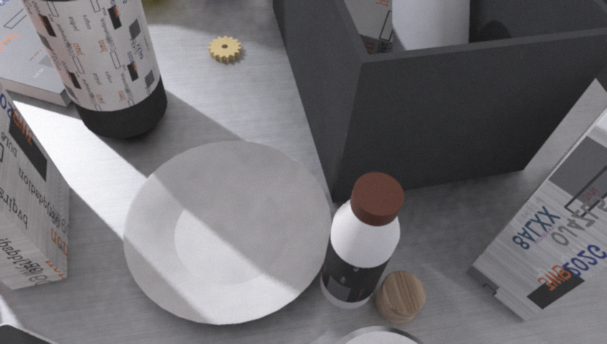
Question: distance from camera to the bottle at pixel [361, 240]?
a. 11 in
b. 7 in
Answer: a.

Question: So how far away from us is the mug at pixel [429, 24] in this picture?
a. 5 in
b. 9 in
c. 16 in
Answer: c.

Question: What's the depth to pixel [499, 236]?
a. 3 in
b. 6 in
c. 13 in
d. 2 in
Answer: c.

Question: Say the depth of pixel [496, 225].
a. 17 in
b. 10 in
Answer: a.

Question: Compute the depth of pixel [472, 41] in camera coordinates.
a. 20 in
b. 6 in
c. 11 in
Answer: a.

